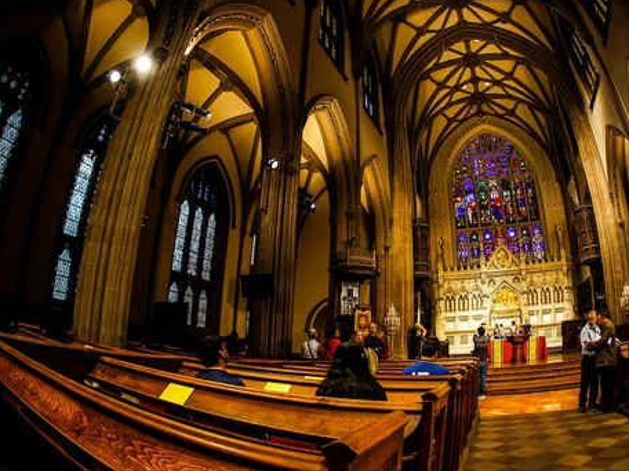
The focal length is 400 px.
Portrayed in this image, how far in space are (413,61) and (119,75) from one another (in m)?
16.0

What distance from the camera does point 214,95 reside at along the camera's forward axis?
1403 cm

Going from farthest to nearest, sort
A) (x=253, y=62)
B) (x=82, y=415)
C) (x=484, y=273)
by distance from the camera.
(x=484, y=273), (x=253, y=62), (x=82, y=415)

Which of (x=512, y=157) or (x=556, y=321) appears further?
(x=512, y=157)

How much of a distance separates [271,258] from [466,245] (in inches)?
718

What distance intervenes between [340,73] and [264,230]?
7.19m

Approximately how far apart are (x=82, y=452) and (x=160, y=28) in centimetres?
768

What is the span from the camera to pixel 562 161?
901 inches

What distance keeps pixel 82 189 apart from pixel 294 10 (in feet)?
28.6

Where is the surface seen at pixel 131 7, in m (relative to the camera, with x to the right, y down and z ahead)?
(-5.05, -6.32, 11.28)

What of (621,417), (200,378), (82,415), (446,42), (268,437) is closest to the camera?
(82,415)

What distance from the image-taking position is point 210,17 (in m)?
8.41

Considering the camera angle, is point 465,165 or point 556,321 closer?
point 556,321

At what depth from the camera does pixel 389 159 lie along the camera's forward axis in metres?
18.4

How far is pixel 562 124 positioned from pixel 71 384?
22.7 metres

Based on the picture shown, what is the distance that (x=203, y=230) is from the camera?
17.5m

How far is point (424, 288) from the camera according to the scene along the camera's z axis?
22260 mm

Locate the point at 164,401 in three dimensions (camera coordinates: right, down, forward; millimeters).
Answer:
(-785, 873, 2129)

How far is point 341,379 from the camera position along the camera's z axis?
243 cm

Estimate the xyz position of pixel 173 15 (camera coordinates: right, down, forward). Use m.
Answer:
(-2.56, -3.99, 7.37)

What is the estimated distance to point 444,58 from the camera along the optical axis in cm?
2087

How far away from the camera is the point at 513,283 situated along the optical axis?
2237 centimetres

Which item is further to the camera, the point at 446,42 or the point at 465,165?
the point at 465,165
